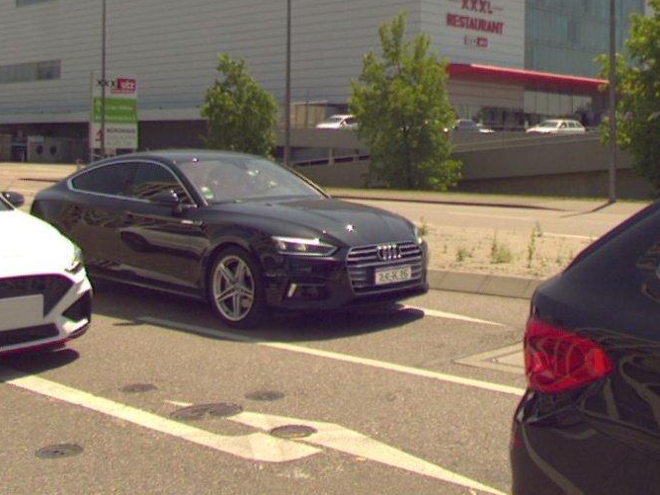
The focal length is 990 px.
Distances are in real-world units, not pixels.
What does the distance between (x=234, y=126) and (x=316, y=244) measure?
44352 mm

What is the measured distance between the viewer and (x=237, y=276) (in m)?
7.82

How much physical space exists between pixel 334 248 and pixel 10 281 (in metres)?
2.36

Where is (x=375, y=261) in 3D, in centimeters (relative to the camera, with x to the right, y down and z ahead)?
(37, 10, 777)

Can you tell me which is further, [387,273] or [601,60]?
[601,60]

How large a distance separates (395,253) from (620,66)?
29354 mm

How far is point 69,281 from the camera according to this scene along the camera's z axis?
7.04 meters

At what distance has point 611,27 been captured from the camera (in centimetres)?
2968

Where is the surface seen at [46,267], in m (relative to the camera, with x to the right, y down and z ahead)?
(-1.88, 0.12, 6.72)

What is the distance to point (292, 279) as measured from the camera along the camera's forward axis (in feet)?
24.6

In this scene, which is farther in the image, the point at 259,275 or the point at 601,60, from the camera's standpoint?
the point at 601,60

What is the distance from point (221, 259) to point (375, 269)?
125 cm

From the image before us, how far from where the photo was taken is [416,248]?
26.4 feet

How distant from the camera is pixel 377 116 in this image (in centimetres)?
4260

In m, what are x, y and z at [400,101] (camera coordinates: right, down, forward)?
(3.06, -6.07, 41.55)

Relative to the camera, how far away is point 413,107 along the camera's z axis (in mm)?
42163

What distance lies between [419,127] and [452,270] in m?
32.2

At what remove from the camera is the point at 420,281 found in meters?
7.99

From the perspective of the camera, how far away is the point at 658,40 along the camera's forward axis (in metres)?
32.7

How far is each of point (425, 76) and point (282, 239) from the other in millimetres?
35363

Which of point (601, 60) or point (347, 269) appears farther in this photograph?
point (601, 60)
